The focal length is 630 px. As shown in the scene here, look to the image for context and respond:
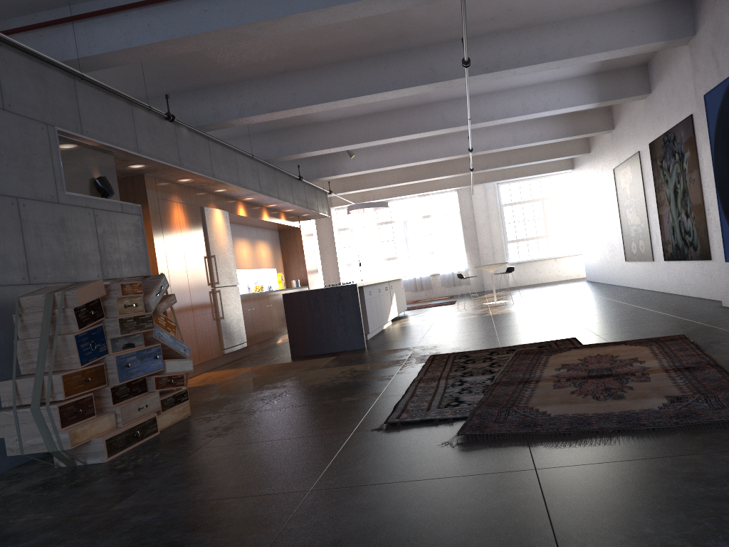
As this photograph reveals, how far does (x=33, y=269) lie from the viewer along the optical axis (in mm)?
5062

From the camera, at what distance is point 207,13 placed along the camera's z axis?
5.82 metres

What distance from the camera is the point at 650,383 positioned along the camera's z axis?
427 cm

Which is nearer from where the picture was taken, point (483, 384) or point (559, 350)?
point (483, 384)

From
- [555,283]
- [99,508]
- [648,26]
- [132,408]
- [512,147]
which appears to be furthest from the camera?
[555,283]

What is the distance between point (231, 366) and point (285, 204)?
428cm

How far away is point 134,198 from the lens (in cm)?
803

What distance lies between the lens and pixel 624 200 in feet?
44.6

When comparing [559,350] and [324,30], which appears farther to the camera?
[324,30]

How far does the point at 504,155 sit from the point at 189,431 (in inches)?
532

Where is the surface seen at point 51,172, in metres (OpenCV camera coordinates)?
(-2.94, -0.99, 5.45)

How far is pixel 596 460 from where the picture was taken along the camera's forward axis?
2.97m

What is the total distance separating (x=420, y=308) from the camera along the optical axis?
57.3 feet

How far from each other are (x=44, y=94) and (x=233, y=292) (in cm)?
506

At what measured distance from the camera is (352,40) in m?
7.86

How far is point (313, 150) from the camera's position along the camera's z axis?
11.6m

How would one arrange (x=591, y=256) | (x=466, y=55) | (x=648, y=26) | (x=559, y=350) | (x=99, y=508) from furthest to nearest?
(x=591, y=256) > (x=648, y=26) > (x=466, y=55) > (x=559, y=350) > (x=99, y=508)

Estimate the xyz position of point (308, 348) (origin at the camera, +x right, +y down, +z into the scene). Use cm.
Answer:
(-123, 91, 936)

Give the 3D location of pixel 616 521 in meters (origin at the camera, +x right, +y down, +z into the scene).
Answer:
(0.82, 0.85, 2.29)

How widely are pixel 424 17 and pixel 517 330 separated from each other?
167 inches

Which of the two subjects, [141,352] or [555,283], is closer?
[141,352]

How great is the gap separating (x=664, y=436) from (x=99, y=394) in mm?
3874

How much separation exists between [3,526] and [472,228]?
2021 cm
